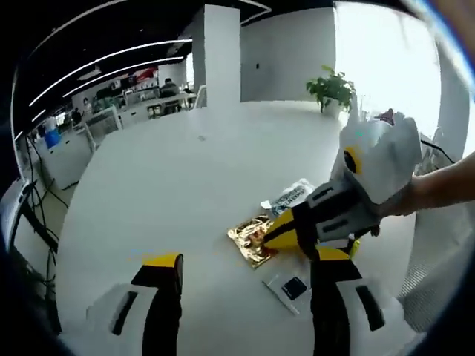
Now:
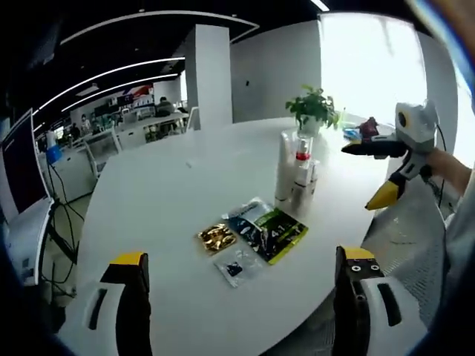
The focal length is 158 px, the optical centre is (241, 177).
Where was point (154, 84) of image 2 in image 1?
[159, 67]
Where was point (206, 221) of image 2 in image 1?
[238, 213]
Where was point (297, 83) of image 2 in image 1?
[312, 66]
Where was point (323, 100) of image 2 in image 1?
[345, 84]
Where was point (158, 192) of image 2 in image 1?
[164, 171]
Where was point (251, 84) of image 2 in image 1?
[261, 66]
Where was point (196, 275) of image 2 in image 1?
[234, 303]
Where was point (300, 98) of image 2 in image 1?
[321, 79]
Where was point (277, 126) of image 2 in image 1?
[294, 107]
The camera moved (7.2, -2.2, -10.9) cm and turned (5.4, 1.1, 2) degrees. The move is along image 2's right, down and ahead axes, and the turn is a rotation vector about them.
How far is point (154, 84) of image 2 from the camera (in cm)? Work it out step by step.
Match in image 1: (159, 67)
Lens distortion: too large to triangulate
Estimated depth: about 405.3 cm
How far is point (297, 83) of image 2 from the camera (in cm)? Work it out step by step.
Match in image 1: (312, 66)
Lens distortion: too large to triangulate
Estimated depth: about 227.0 cm
